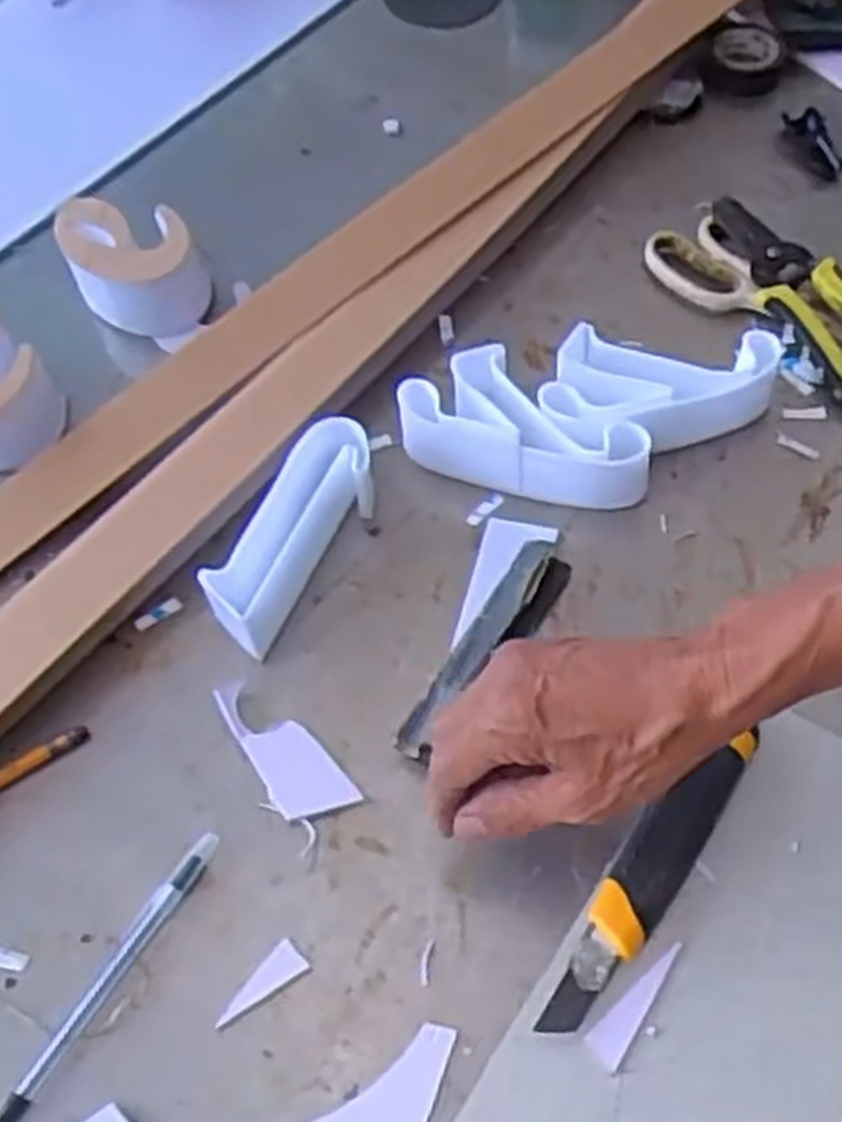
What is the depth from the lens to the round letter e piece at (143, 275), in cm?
65.9
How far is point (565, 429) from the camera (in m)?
0.603
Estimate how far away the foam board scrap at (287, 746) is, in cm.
53.6
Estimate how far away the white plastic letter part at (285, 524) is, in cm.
57.7
